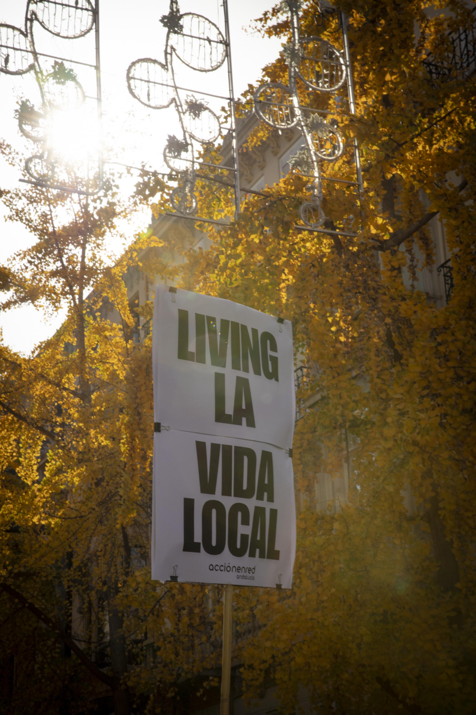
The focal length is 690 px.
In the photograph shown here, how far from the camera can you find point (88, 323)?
17.0 m

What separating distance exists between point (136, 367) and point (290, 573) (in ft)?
30.5

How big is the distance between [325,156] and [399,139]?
104 cm

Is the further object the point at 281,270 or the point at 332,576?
the point at 281,270

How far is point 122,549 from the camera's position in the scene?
14773 mm

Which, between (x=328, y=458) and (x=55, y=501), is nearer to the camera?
(x=328, y=458)

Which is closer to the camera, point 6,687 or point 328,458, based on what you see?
point 328,458

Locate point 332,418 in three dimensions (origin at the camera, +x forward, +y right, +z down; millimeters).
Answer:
(9883, 1340, 867)

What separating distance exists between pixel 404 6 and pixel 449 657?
8.35m

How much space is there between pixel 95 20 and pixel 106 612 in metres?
12.7

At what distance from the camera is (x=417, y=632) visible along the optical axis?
24.6 ft

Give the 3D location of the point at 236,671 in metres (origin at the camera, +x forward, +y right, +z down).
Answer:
(15.12, -0.02, 6.82)

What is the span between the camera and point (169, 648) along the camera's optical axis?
11.9 meters

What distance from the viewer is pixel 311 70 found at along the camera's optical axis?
31.3ft

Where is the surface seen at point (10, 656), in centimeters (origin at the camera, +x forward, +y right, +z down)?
(1647, -540, 708)

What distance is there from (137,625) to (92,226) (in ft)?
30.5

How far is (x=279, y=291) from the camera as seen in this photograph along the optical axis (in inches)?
386

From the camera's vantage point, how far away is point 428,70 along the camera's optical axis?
13.3 m

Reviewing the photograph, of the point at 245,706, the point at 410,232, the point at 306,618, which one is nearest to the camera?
the point at 306,618

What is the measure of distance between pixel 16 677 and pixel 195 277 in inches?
390

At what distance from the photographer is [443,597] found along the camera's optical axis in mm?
8172

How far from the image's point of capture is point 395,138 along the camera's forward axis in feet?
29.9

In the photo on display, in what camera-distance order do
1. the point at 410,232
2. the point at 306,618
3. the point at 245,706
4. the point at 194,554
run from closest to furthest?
the point at 194,554 → the point at 306,618 → the point at 410,232 → the point at 245,706
